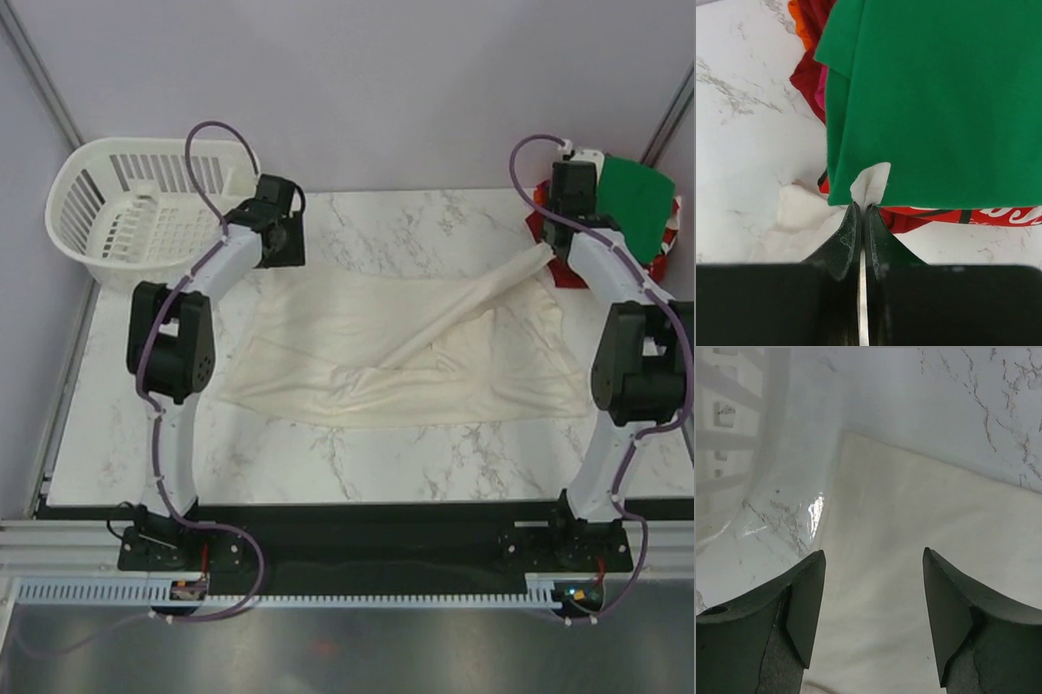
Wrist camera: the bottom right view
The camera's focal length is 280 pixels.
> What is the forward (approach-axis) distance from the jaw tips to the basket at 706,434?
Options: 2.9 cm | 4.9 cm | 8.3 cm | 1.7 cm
8.3 cm
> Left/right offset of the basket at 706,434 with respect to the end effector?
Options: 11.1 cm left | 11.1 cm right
11.1 cm left
